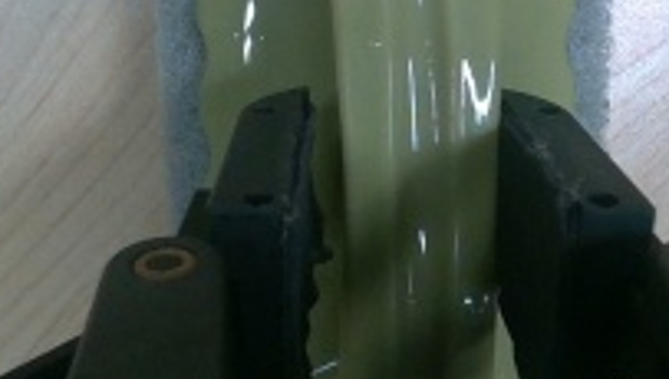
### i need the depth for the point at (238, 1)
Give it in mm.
111 mm

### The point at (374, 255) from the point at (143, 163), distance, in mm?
75 mm

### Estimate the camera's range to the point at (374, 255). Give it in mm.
93 mm

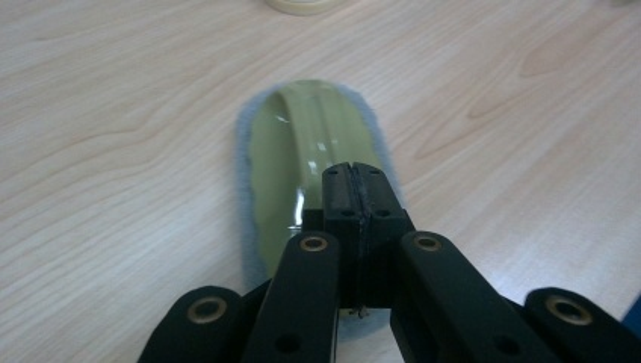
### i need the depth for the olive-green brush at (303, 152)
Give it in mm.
149 mm

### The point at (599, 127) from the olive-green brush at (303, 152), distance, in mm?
204 mm

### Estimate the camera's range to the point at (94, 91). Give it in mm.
213 mm

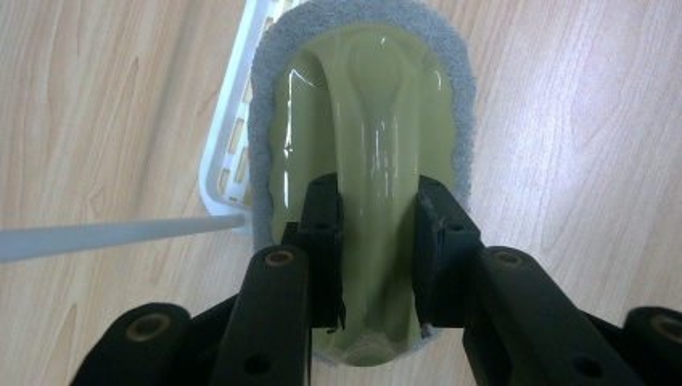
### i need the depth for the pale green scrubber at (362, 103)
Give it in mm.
92 mm

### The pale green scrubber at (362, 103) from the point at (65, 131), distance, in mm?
254 mm

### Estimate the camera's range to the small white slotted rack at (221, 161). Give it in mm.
212 mm

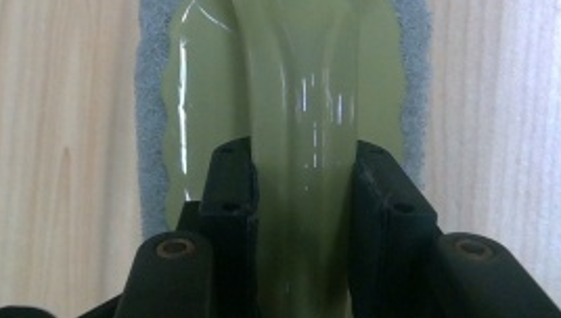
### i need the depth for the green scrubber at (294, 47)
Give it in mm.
93 mm

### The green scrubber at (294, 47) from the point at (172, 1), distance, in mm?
46 mm

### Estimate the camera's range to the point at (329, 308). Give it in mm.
96 mm

